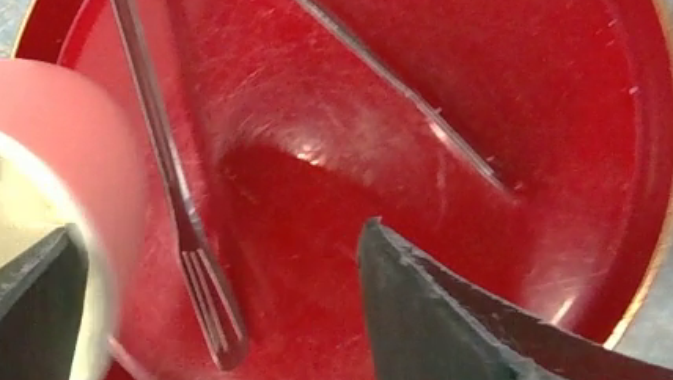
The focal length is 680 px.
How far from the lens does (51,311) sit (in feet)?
0.367

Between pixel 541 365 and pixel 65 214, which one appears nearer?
pixel 541 365

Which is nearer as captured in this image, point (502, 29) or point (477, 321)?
point (477, 321)

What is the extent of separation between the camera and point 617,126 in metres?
0.279

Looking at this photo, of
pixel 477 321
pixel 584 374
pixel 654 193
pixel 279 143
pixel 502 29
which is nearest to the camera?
pixel 584 374

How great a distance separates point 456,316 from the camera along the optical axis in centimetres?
9.7

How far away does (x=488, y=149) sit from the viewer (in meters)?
0.291

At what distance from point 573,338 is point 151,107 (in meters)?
0.242

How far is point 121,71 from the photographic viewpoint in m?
0.337

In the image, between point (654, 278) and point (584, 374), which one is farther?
point (654, 278)

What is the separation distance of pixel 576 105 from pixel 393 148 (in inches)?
2.86

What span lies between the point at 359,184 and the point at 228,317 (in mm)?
82

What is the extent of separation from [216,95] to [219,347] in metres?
0.118

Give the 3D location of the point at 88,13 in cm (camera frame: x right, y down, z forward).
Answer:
(-13.2, -9.4, 34.3)

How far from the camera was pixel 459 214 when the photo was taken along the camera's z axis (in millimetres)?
292

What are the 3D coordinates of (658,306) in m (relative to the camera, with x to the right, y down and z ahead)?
(0.117, 0.043, 0.275)

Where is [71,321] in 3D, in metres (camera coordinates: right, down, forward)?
(-0.052, 0.026, 0.128)

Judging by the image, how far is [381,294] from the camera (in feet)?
0.440

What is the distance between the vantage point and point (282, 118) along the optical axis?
31.3 cm

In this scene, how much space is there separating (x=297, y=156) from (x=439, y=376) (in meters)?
0.216

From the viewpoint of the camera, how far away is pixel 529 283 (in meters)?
0.283

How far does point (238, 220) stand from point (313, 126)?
5.6 cm

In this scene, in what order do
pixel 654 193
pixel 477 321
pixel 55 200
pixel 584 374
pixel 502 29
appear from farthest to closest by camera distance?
pixel 502 29, pixel 654 193, pixel 55 200, pixel 477 321, pixel 584 374
